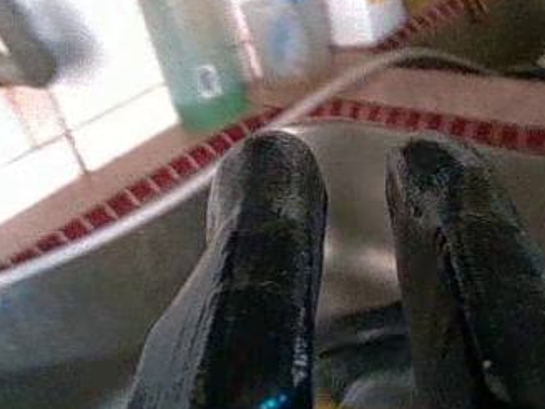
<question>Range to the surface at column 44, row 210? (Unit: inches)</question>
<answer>20.7</answer>
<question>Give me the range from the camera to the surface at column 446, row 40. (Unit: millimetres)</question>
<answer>691</answer>
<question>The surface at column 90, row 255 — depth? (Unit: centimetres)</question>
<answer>47.2</answer>
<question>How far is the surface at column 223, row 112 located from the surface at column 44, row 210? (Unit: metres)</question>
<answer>0.164</answer>
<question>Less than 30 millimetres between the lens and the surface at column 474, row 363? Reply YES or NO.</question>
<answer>NO</answer>
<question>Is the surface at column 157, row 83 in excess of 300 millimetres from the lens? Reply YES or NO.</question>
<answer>YES</answer>
